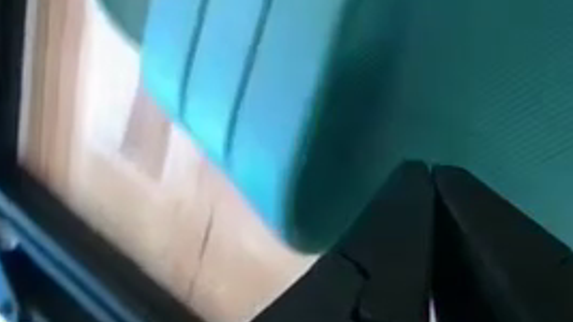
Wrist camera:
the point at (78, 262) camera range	33.8 centimeters
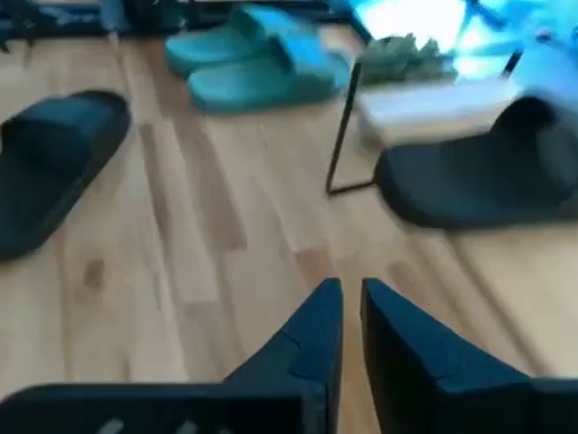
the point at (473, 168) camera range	31.5 centimeters
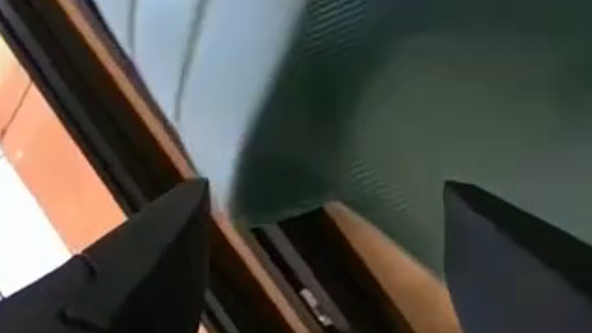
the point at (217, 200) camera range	12.9 centimeters
